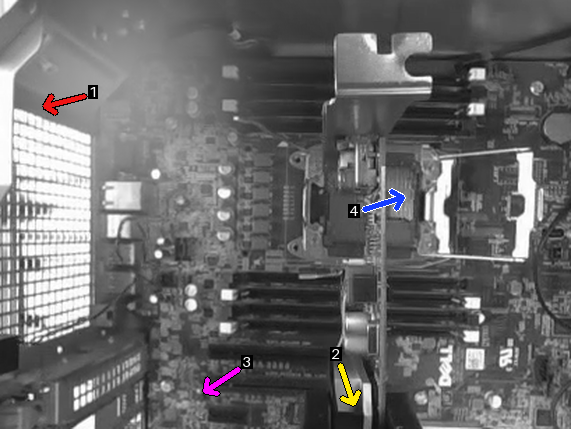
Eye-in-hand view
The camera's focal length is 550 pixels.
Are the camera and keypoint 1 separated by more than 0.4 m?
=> Nope.
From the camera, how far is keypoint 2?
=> 0.138 m.
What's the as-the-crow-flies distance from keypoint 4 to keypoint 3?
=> 0.178 m.
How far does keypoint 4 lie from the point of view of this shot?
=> 0.339 m.
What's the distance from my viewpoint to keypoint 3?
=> 0.353 m.
